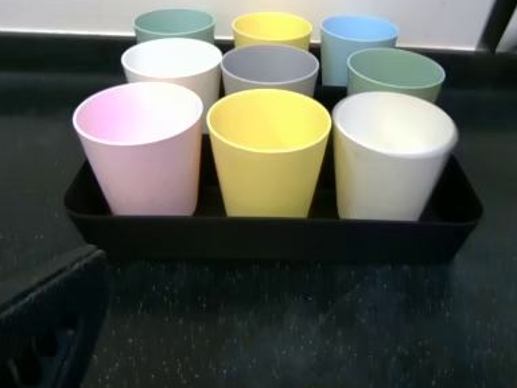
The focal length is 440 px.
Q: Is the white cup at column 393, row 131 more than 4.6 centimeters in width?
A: yep
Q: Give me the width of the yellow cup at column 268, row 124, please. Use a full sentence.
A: Measured across, the yellow cup at column 268, row 124 comes to 6.2 centimeters.
